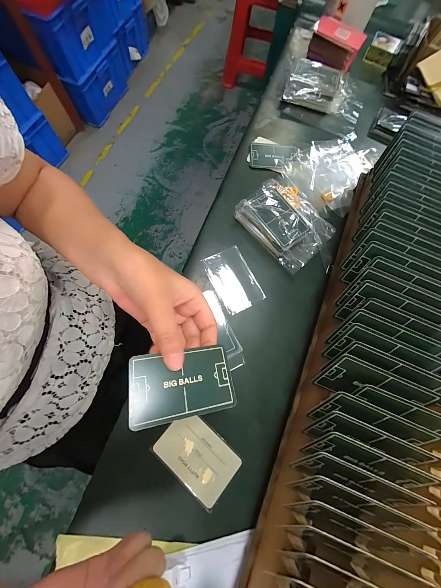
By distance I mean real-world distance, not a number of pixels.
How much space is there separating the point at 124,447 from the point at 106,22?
1.765 metres

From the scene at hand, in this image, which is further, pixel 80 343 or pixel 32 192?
pixel 80 343

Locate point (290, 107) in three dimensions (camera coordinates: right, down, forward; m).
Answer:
(0.132, -0.350, 0.387)

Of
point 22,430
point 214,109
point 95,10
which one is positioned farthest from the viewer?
point 214,109

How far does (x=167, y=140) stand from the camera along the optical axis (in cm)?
129.5

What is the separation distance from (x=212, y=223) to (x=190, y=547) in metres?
0.364

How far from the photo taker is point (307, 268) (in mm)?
310

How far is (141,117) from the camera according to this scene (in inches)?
52.80

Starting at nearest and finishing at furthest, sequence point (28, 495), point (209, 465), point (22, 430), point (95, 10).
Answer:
1. point (209, 465)
2. point (22, 430)
3. point (28, 495)
4. point (95, 10)

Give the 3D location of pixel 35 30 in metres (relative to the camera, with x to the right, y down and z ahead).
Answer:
(-0.767, -1.106, 0.879)

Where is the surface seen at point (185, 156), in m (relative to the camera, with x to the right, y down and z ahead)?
(-0.205, -0.820, 1.265)

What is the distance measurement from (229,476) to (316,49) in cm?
71.9

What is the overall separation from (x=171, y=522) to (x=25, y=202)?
37.4cm

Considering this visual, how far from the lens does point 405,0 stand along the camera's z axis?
1.486 feet

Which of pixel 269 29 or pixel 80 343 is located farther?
pixel 269 29

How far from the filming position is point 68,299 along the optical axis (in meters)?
0.328

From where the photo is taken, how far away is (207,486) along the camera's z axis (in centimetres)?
24.2

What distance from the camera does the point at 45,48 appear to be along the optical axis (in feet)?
3.084

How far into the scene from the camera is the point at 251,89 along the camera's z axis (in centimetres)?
139.2

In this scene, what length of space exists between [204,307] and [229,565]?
0.813 ft

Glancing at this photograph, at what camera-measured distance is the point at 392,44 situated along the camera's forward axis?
1.421ft

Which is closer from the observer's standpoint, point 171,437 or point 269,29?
point 171,437

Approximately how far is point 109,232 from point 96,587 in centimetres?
27.1
